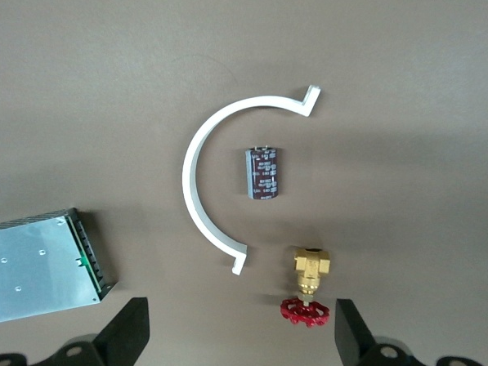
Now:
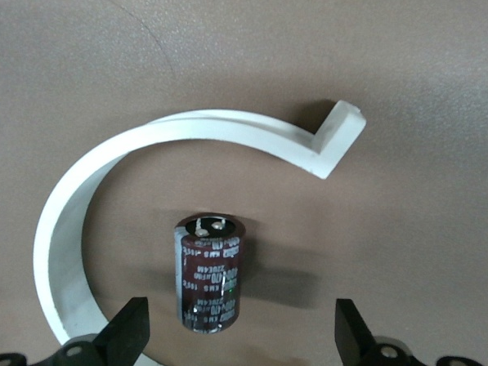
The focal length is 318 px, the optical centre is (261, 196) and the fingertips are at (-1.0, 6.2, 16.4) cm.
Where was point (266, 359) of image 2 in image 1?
[295, 228]
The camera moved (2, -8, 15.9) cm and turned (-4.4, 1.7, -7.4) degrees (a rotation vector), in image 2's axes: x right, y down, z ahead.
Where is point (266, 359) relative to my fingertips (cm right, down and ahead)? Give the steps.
Same point in image 1: (295, 228)
Lens distortion: small
Corrected for the turn = (295, 228) rotated by (4.4, -1.7, 7.4) degrees = (283, 207)
Shift in y = 207 - 359 = -152 px
Pixels from centre = 207 - 196 = 11 px
Depth = (focal length * move down - pixels from centre * move ahead) / shift = (318 * (-8) - 11 * 15.9) / (-152) = (-2544 - 174.9) / (-152) = -2718.9 / (-152) = 17.9 cm
Right of the camera = (x - centre x) * depth / focal length = (266 - 261) * 17.9 / 318 = 0.3 cm
Down from the camera = (y - centre y) * depth / focal length = (359 - 196) * 17.9 / 318 = 9.2 cm
From the fingertips = (right, down, depth) - fingertips = (0.3, 9.2, 17.9) - (-1.0, 6.2, 16.4) = (1.3, 3.0, 1.5) cm
Would the fingertips close on that exact spot? no
